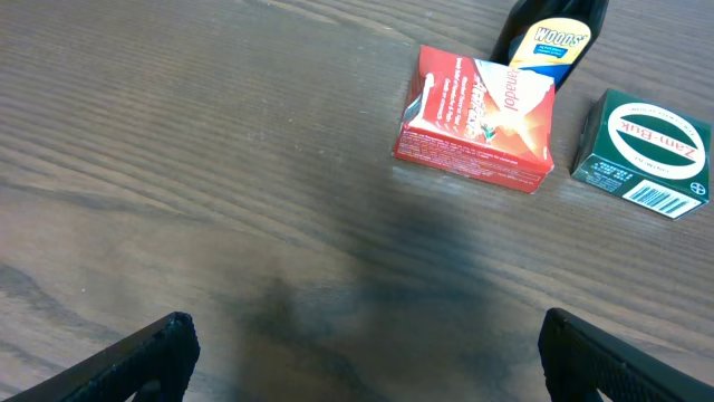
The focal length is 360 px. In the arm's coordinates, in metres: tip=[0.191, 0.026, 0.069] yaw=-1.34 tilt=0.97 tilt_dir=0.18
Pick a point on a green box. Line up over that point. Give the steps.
Green box: pixel (646, 151)
Where the gripper would land: (342, 362)
Error right in the picture ≈ 0.171 m
Error up in the picture ≈ 0.112 m
Picture right, in the arm's axes = (cos(yaw), sin(yaw)) = (cos(-1.34), sin(-1.34)) = (0.229, -0.973)
Picture up, in the arm's axes = (-sin(yaw), cos(yaw)) = (0.973, 0.229)
Move = error right × picture right + error up × picture up = 0.171 × (0.229, -0.973) + 0.112 × (0.973, 0.229) = (0.148, -0.141) m
New position = tip + move = (0.191, 0.026) + (0.148, -0.141) = (0.339, -0.115) m
Length of the move = √(0.148² + (-0.141)²) = 0.204 m
Lined up to begin with (within 0.02 m)? 0.204 ≥ 0.02, so no
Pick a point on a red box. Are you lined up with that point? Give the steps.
Red box: pixel (474, 112)
Where the gripper would land: (342, 362)
Error right in the picture ≈ 0.068 m
Error up in the picture ≈ 0.127 m
Picture right, in the arm's axes = (cos(yaw), sin(yaw)) = (cos(-1.34), sin(-1.34)) = (0.229, -0.973)
Picture up, in the arm's axes = (-sin(yaw), cos(yaw)) = (0.973, 0.229)
Move = error right × picture right + error up × picture up = 0.068 × (0.229, -0.973) + 0.127 × (0.973, 0.229) = (0.139, -0.037) m
New position = tip + move = (0.191, 0.026) + (0.139, -0.037) = (0.330, -0.011) m
Length of the move = √(0.139² + (-0.037)²) = 0.144 m
Lined up (within 0.02 m)? 0.144 ≥ 0.02, so no
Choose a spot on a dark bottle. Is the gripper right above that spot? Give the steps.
Dark bottle: pixel (552, 39)
Where the gripper would land: (342, 362)
Error right in the picture ≈ 0.113 m
Error up in the picture ≈ 0.168 m
Picture right, in the arm's axes = (cos(yaw), sin(yaw)) = (cos(-1.34), sin(-1.34)) = (0.229, -0.973)
Picture up, in the arm's axes = (-sin(yaw), cos(yaw)) = (0.973, 0.229)
Move = error right × picture right + error up × picture up = 0.113 × (0.229, -0.973) + 0.168 × (0.973, 0.229) = (0.189, -0.071) m
New position = tip + move = (0.191, 0.026) + (0.189, -0.071) = (0.380, -0.045) m
Length of the move = √(0.189² + (-0.071)²) = 0.202 m
Lined up (within 0.02 m)? 0.202 ≥ 0.02, so no
